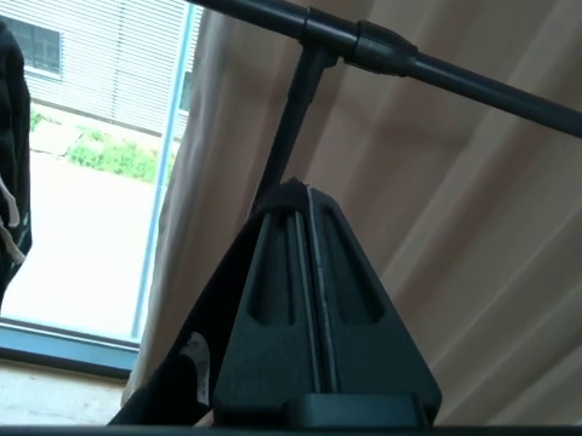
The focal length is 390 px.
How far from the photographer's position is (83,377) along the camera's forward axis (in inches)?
44.56

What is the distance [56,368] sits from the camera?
1.124 metres

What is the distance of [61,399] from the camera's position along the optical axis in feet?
3.498

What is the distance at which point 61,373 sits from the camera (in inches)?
44.06

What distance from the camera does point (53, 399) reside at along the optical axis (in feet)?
3.477
